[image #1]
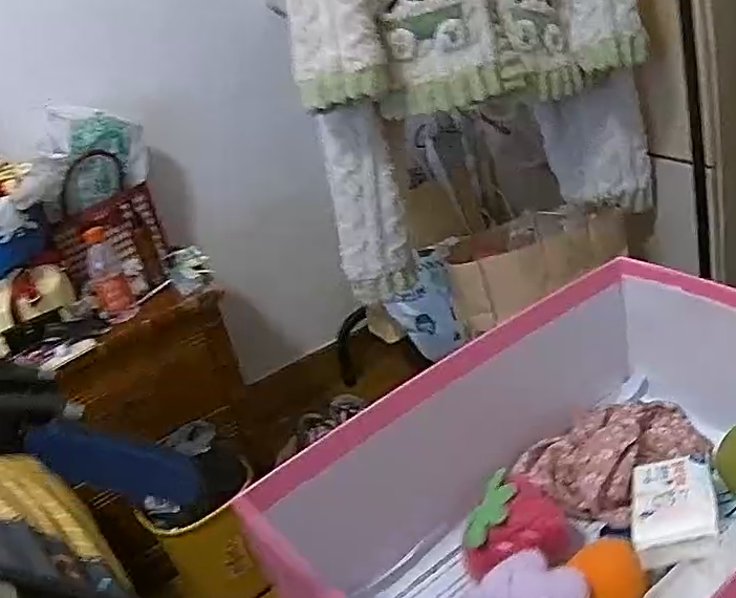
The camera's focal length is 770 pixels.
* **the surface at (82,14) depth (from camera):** 4.7 ft
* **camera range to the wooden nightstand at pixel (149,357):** 4.4 ft
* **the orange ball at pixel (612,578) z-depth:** 1.1 ft
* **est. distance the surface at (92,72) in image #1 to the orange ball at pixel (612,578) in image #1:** 4.8 ft
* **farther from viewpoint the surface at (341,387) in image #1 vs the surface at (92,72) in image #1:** the surface at (341,387) in image #1
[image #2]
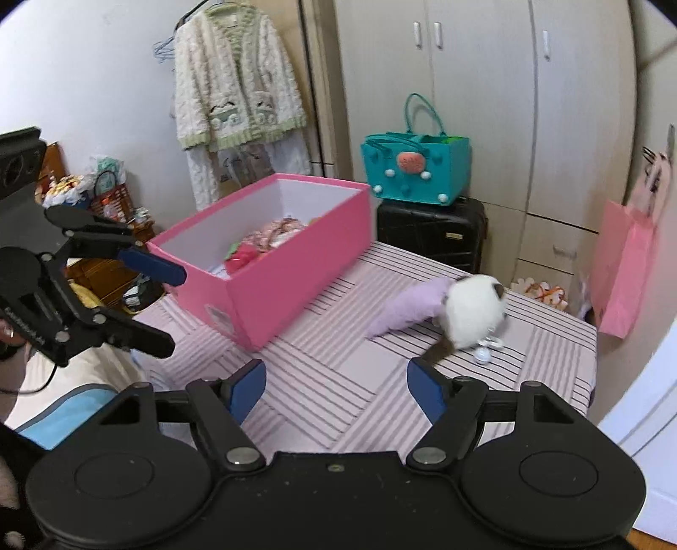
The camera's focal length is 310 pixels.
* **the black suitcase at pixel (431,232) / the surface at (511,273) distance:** 1.4 ft
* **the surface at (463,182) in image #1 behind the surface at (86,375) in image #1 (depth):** 1.6 ft
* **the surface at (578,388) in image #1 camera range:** 1.6 ft
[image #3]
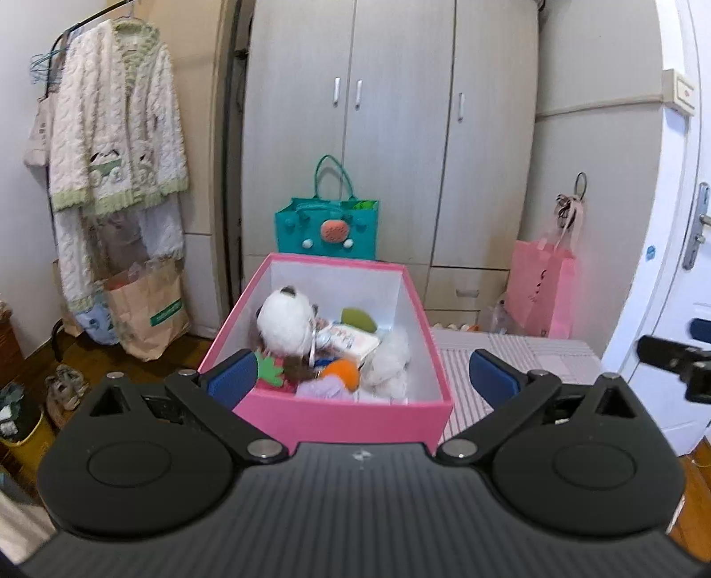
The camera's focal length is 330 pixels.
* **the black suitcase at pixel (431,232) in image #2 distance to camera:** 3.1 ft
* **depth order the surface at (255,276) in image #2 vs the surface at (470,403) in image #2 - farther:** the surface at (255,276) in image #2
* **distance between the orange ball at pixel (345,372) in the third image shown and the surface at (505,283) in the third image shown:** 3.6 ft
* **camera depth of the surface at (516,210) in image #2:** 3.1 ft
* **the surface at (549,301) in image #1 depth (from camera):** 1.5 ft
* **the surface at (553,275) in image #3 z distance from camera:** 2.7 ft
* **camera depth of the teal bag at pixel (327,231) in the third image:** 3.1 ft
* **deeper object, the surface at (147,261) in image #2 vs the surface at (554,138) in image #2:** the surface at (554,138) in image #2
